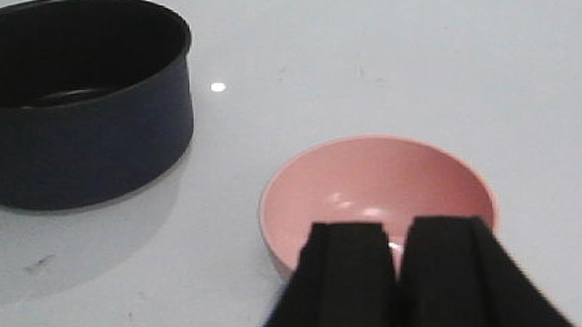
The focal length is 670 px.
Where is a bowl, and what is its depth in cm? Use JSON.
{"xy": [383, 179], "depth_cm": 44.0}
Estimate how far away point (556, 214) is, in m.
0.465
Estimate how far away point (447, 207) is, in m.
0.432
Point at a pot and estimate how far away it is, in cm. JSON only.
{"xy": [111, 124], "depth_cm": 42.4}
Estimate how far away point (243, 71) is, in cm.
61.7
